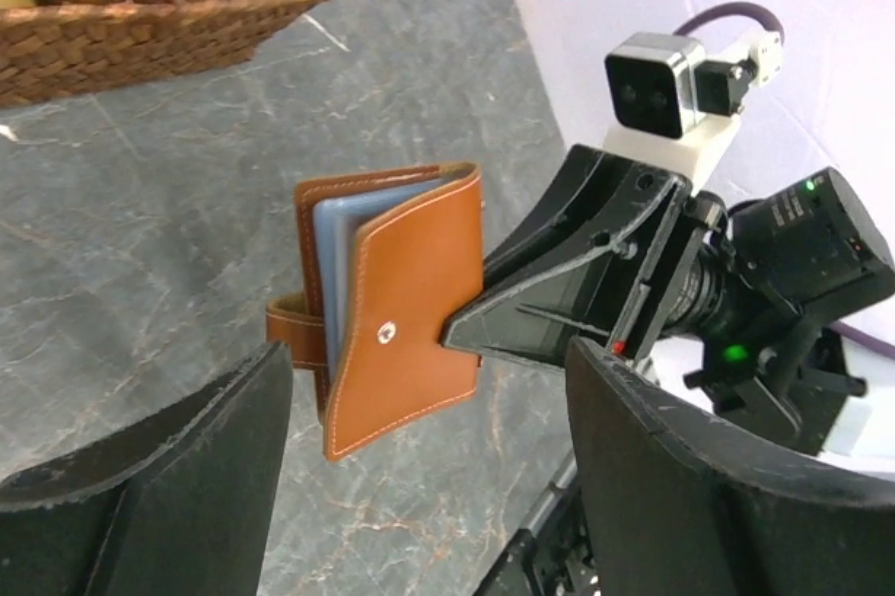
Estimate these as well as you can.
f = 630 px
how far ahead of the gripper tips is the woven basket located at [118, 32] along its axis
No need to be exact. 0.13 meters.
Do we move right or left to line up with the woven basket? Left.
